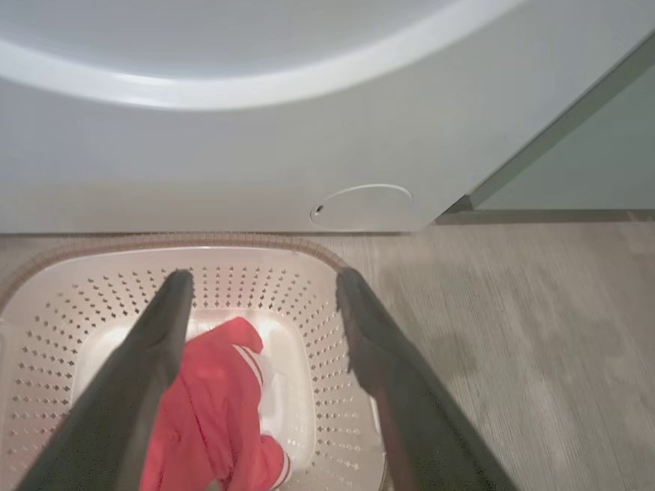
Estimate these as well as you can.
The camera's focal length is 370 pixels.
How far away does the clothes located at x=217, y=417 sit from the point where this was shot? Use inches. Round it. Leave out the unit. 13
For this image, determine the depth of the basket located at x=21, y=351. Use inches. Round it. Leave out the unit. 10
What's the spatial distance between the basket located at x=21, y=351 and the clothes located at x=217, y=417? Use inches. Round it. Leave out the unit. 7
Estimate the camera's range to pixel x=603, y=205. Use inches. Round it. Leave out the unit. 21
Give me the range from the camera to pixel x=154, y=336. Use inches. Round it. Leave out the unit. 3
